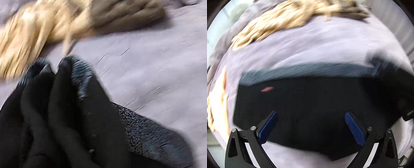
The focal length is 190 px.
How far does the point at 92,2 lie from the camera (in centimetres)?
47.9

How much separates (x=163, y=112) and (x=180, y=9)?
42.5cm

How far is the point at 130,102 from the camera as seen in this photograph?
0.29 meters

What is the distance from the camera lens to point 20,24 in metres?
0.48

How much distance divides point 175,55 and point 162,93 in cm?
11.2

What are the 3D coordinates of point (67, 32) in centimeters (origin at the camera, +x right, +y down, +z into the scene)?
(-9.4, -14.5, 48.4)

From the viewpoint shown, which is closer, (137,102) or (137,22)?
(137,102)

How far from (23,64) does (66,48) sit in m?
0.12

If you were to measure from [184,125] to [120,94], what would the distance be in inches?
4.56

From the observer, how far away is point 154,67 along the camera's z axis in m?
0.34

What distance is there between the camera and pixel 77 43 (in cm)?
48.2

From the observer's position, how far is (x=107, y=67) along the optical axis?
37.7cm

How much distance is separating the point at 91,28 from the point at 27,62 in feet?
0.60

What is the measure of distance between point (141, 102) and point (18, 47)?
35.3 cm

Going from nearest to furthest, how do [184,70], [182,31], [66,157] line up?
[66,157], [184,70], [182,31]

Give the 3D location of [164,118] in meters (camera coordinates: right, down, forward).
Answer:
(0.092, 0.048, 0.263)

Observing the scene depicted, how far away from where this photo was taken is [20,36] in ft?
1.54

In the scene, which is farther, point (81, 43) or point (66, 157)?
point (81, 43)

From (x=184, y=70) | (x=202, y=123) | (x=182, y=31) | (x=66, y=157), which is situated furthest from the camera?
(x=182, y=31)

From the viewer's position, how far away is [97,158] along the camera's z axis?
6.7cm

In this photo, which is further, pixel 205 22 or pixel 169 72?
pixel 205 22

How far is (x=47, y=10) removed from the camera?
507 millimetres

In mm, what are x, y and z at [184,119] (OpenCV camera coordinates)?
(124, 48, 256)
